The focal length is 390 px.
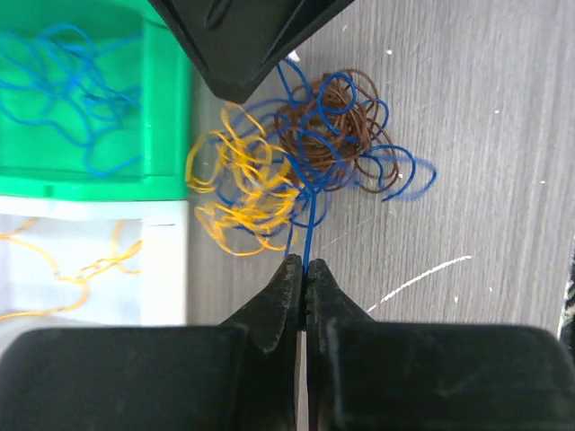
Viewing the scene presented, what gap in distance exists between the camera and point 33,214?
0.752ft

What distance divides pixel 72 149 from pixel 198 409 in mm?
322

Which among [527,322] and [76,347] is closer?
[76,347]

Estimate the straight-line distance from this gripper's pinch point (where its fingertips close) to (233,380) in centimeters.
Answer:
11.4

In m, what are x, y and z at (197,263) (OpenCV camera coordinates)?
(-0.067, 0.036, 0.296)

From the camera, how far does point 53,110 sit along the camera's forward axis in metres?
0.304

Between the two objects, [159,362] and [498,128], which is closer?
[159,362]

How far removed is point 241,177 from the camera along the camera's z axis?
27.9cm

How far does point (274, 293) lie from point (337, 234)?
170 millimetres

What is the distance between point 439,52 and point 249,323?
0.747 feet

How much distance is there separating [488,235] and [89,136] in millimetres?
294

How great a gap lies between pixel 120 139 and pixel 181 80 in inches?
3.13

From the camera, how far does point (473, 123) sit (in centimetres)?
24.1

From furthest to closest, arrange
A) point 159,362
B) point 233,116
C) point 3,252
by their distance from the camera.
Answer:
1. point 3,252
2. point 233,116
3. point 159,362

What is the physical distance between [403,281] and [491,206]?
7.6 cm

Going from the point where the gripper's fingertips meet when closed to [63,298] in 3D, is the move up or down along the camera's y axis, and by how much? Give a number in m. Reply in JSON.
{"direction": "down", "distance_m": 0.049}

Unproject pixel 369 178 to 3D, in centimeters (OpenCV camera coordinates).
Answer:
(5.6, -2.5, 26.0)

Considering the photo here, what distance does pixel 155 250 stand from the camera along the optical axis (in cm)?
25.5

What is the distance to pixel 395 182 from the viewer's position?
256 millimetres

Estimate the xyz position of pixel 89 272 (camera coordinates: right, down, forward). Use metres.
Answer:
(-0.157, 0.045, 0.315)

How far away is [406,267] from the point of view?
26.1 centimetres

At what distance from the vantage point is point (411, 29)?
0.242m

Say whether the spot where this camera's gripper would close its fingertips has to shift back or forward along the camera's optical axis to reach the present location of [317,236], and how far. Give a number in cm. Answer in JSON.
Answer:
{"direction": "forward", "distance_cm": 12.3}

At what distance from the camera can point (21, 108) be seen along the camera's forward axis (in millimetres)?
310

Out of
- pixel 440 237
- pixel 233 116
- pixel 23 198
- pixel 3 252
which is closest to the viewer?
pixel 23 198

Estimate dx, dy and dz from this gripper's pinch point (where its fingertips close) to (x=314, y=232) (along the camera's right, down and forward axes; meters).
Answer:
(0.013, -0.007, 0.124)
